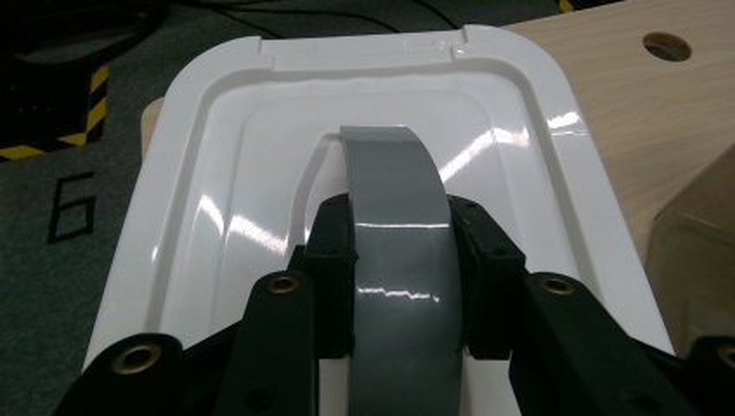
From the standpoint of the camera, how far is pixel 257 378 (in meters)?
0.054

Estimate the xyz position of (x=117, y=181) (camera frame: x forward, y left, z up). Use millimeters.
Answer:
(1067, 716, 78)

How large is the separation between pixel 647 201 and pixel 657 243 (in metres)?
0.044

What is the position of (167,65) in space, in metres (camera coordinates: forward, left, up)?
(1.314, 0.705, 0.504)

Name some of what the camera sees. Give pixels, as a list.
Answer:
- clear bin (694, 260)
- white plastic lid (215, 174)

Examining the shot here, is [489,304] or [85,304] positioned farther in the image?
[85,304]

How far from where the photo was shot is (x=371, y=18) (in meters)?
1.460

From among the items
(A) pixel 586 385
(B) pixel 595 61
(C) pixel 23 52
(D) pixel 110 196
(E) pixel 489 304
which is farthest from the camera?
(C) pixel 23 52

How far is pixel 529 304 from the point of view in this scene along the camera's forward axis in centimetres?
7.1

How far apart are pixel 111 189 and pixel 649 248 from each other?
121.5 cm

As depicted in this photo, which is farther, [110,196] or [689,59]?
[110,196]

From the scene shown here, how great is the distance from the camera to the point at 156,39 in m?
1.383

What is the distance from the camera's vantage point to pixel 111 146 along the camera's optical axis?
1129 mm

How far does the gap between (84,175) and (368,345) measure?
1288mm

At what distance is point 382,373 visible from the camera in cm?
8.7

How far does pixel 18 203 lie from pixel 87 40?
68.5 centimetres

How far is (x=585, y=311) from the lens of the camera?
0.066 m

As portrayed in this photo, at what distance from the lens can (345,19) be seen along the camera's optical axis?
4.773 ft
